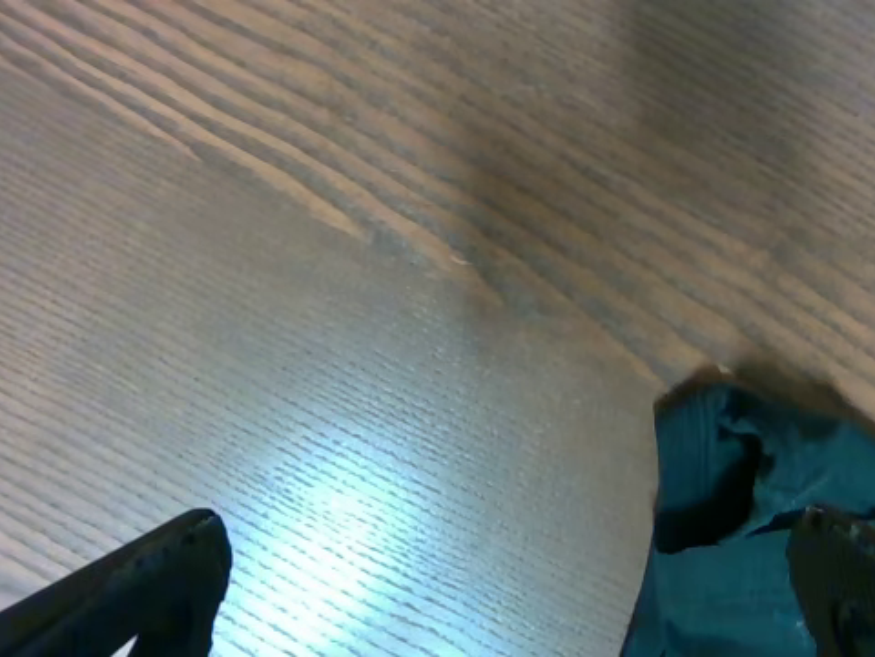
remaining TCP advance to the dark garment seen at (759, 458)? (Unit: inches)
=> roughly 4.5 in
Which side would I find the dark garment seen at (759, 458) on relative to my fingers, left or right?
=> right
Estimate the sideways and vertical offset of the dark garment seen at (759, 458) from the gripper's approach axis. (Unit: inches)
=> 3.8 in to the right; 2.9 in down
